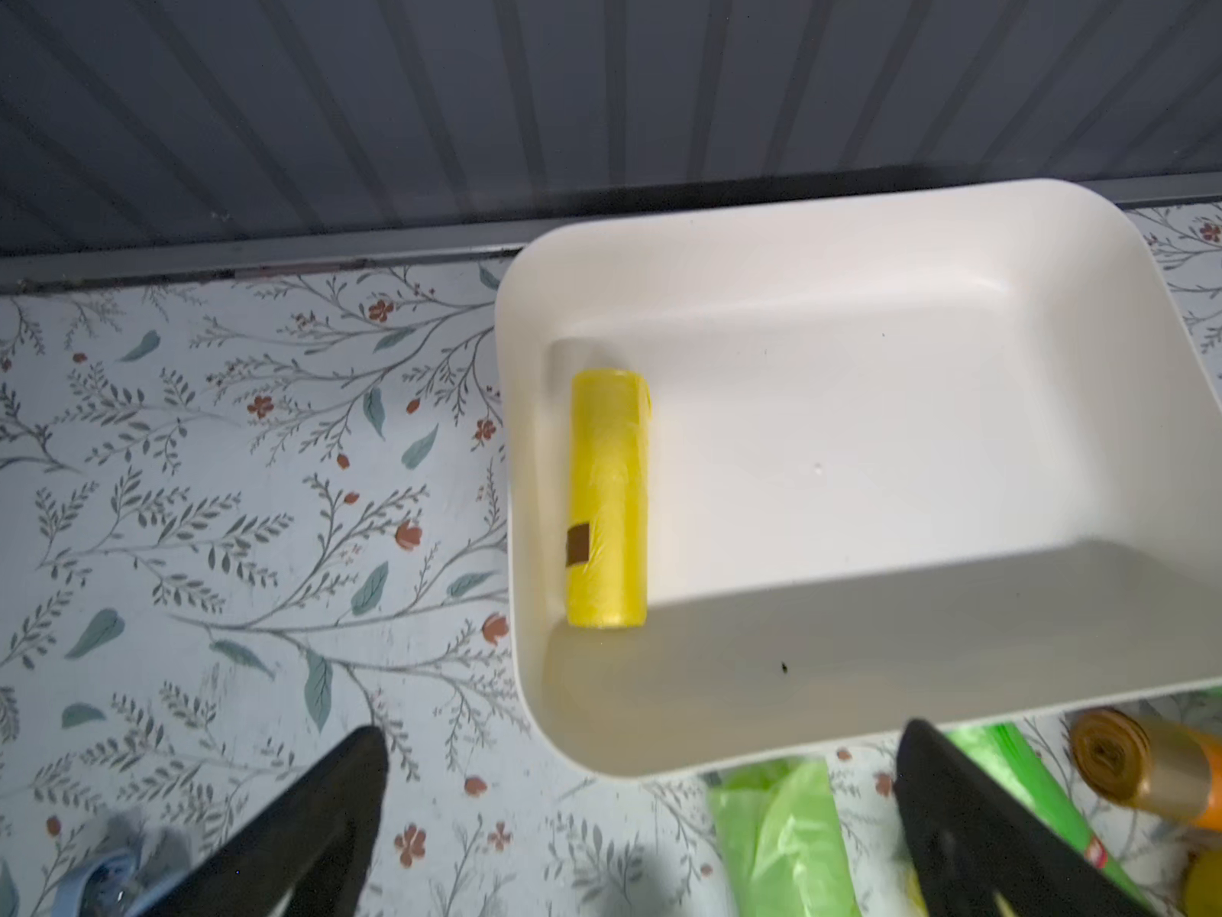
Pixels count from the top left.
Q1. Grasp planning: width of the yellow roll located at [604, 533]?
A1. 4.0 centimeters.

